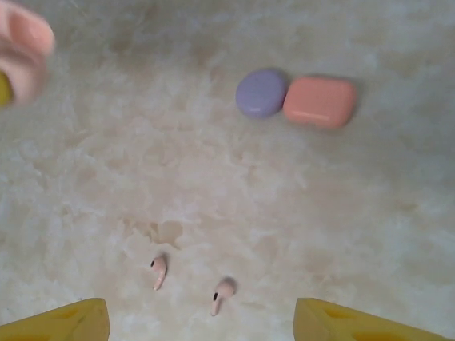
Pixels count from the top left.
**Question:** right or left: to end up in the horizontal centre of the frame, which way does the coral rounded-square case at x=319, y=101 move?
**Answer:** Left

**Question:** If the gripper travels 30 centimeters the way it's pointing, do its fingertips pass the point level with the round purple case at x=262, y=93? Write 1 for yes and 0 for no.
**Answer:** 1

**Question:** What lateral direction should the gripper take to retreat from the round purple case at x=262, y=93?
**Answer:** Left

